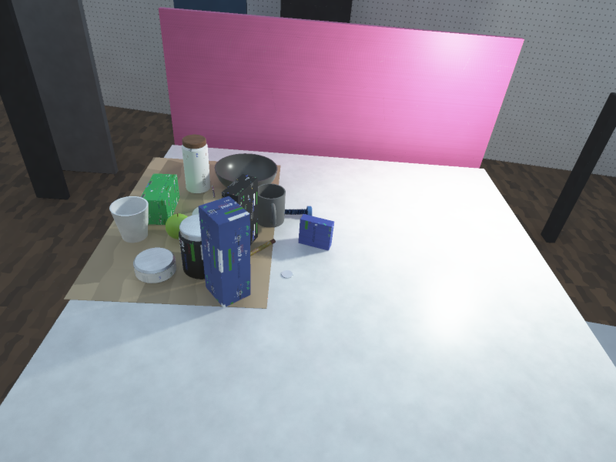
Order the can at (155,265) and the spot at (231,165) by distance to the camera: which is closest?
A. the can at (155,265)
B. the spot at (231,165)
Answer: A.
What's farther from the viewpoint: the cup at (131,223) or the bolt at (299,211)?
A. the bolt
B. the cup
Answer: A.
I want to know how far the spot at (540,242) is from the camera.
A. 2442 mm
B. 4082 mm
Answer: A.
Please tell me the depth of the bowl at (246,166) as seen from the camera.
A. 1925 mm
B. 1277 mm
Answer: B.
